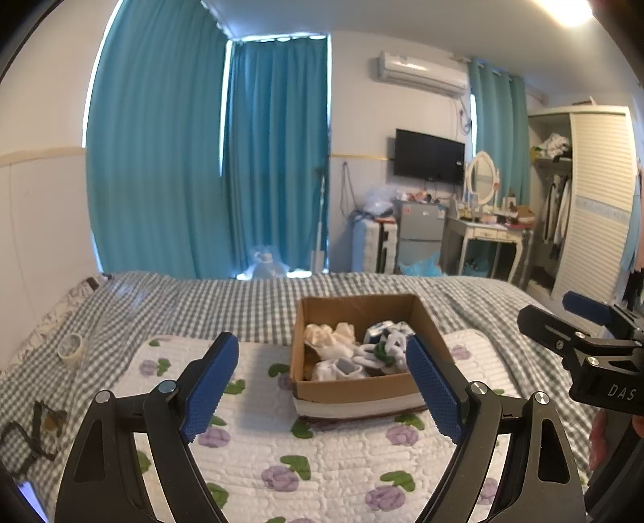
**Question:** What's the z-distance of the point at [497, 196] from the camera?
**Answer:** Estimated at 1964 mm.

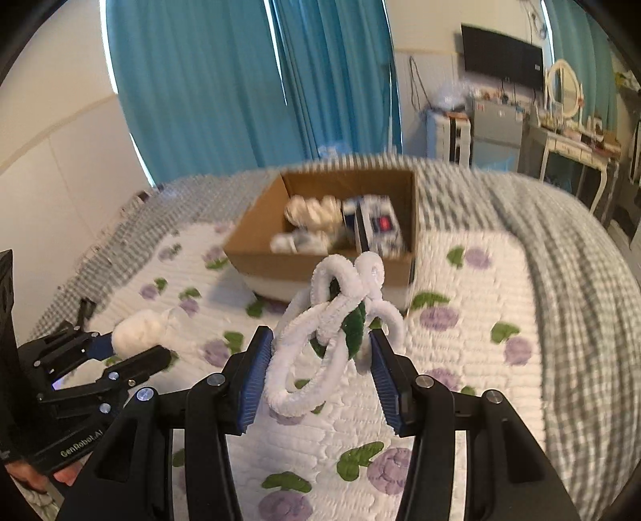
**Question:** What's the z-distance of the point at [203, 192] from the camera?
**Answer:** Estimated at 667 mm.

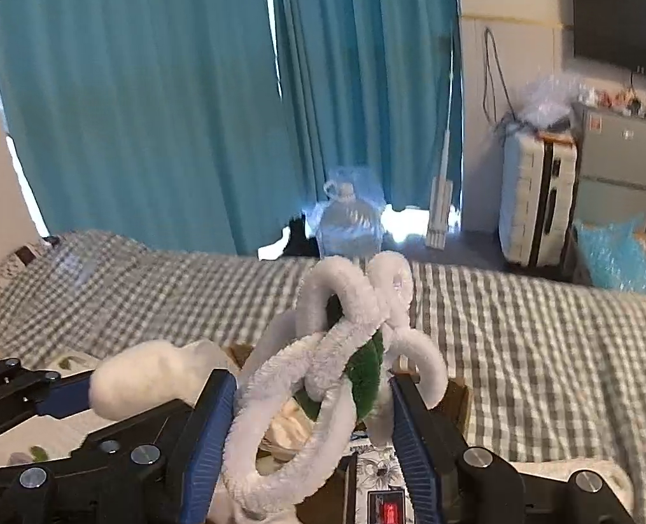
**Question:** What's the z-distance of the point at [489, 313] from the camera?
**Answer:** Estimated at 462 mm.

